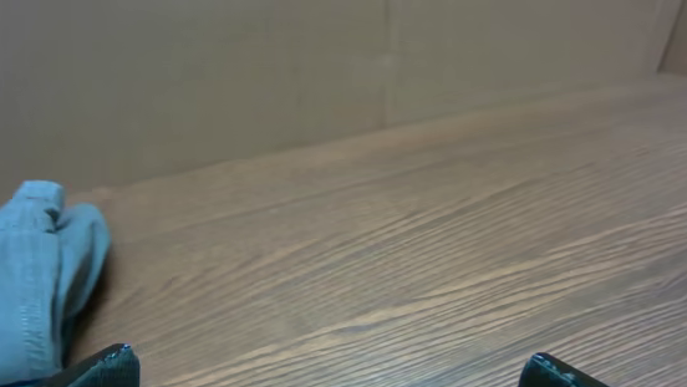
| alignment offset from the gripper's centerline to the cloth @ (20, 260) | Left 21.7 cm and down 7.3 cm |
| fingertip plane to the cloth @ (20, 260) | 16.9 cm |
